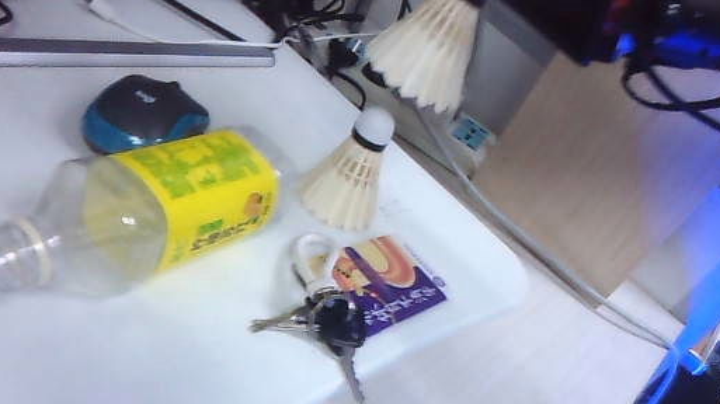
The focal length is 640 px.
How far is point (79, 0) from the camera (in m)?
0.503
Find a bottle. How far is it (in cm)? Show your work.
Pixel: (115, 218)
Edges: (115, 155), (140, 279)
Apparent span = √((140 - 115)² + (279 - 155)²) = 126 px
Real span ≈ 6.1 cm
Distance from the camera = focal length × real span / apparent span = 640 × 6.1 / 126 = 31.0 cm
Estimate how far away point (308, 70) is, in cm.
61.2
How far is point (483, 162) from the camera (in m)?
0.707
